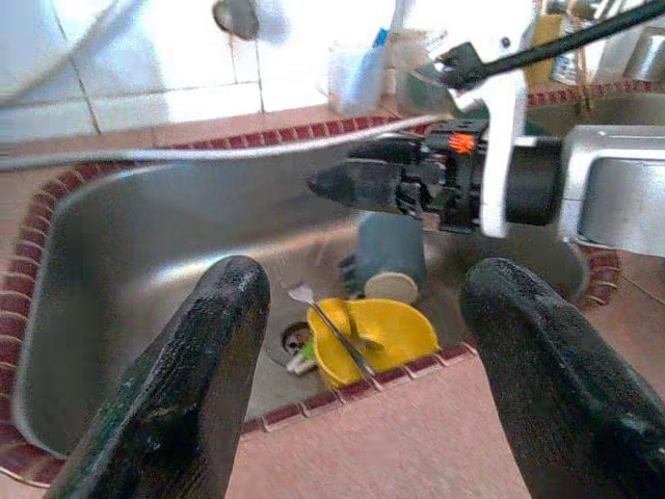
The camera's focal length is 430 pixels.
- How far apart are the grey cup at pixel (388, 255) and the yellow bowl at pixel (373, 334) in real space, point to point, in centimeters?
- 8.9 centimeters
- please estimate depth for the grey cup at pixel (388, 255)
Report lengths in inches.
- 17.5 inches
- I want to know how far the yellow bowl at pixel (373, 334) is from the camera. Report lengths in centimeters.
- 40.0 centimeters
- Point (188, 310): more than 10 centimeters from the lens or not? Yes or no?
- no
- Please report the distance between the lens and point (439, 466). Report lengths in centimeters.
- 17.9 centimeters
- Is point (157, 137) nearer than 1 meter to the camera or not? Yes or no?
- yes
